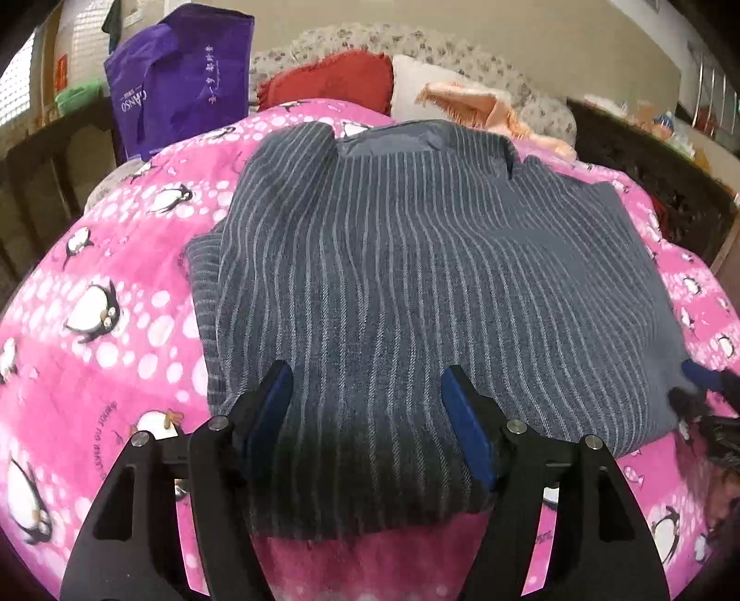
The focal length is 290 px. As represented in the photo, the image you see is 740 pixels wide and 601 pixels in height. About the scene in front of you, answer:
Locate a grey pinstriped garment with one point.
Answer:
[416, 287]

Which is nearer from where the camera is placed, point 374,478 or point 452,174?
point 374,478

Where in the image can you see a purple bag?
(181,83)

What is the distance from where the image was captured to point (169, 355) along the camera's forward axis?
124mm

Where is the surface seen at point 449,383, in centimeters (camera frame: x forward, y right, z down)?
(10.4, 3.2, 3.1)

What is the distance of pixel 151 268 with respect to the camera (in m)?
0.159

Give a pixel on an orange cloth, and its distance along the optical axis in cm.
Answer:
(481,107), 57.9 cm

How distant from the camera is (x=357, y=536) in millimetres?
83

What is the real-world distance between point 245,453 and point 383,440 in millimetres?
56

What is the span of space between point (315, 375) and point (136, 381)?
0.331 feet

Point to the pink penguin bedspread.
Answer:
(115, 287)

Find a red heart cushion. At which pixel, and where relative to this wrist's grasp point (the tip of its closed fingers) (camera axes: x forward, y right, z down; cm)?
(333, 76), offset (49.9, -9.7, -68.6)

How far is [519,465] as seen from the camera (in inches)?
2.18

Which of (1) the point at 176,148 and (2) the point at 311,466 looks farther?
(1) the point at 176,148

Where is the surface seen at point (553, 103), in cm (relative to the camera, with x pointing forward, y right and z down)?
(73.1, 73.2, -78.4)

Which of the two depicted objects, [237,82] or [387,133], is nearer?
[387,133]

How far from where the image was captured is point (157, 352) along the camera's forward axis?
0.124 meters

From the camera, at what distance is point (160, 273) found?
0.158 meters

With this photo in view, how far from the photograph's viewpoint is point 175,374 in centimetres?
11.9

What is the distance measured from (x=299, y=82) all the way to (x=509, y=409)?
0.893 meters

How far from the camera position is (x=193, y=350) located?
0.427 ft

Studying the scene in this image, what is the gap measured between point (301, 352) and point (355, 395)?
0.099 ft
